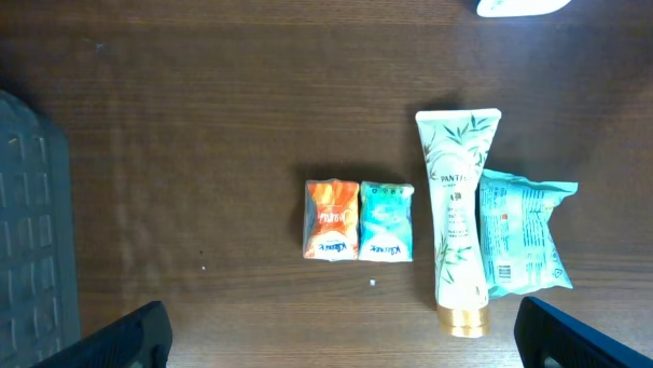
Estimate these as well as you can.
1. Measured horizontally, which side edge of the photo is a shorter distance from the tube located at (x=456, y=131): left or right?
right
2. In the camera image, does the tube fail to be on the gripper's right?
no
